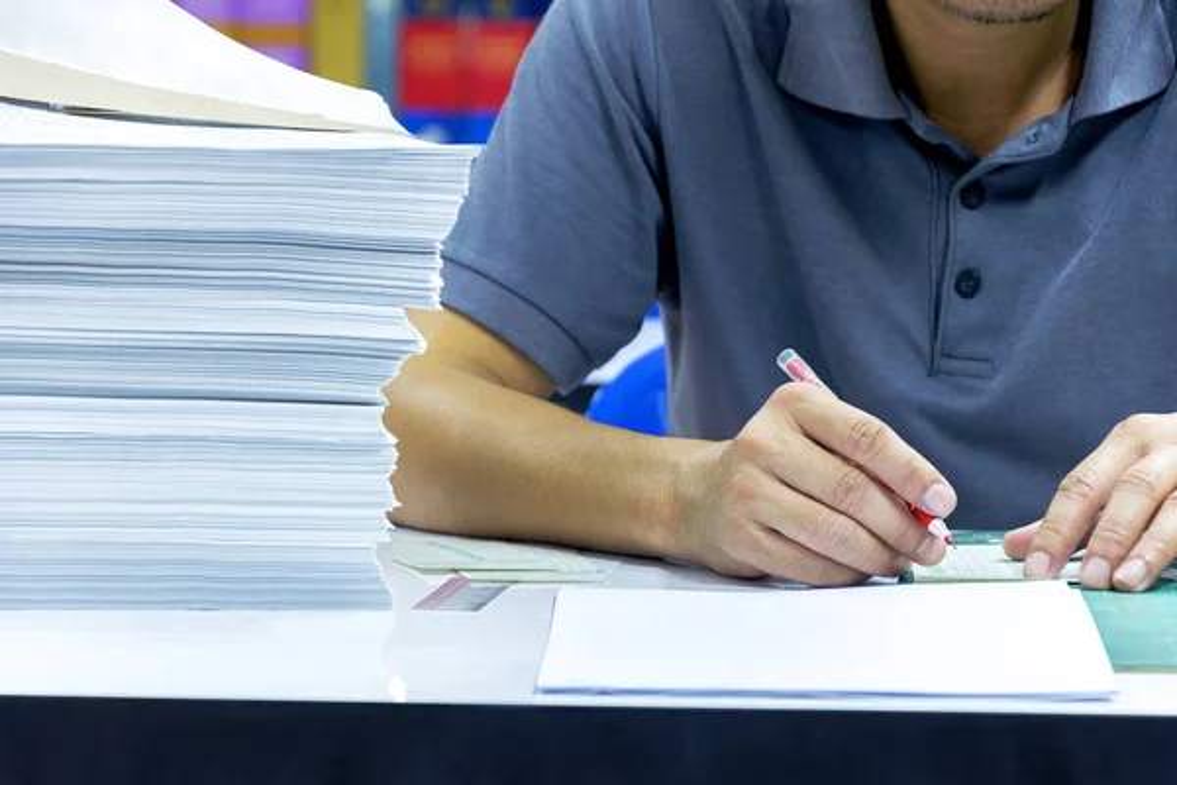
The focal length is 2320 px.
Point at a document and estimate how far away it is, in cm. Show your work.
Position in the image: (828, 644)
Edges: (550, 644), (1103, 648)
Apparent size = √((1103 - 550)² + (648 - 644)²) = 553 px
Real size ≈ 21.5 cm
Distance from the camera = focal length · real size / apparent size = 2320 · 21.5 / 553 = 90.2 cm
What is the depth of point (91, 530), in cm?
96.4
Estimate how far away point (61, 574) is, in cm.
96.9
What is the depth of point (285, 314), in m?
0.956
